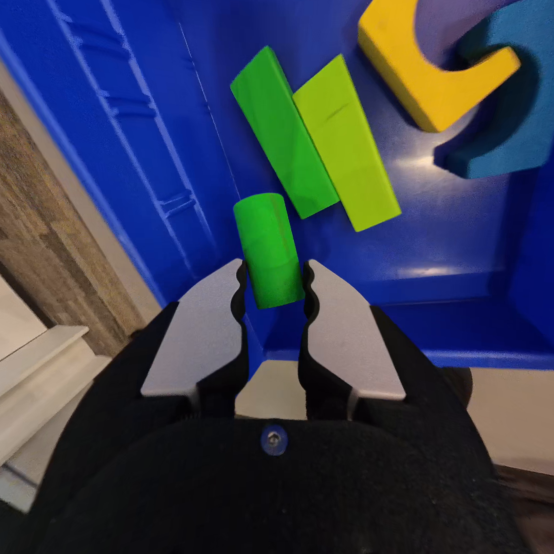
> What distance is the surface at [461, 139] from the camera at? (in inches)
5.2
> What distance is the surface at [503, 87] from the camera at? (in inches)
4.5
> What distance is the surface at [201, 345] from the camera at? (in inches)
3.0
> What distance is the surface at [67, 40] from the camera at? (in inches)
3.5
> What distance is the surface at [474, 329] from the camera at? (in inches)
6.3
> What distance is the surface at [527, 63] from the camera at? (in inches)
3.7
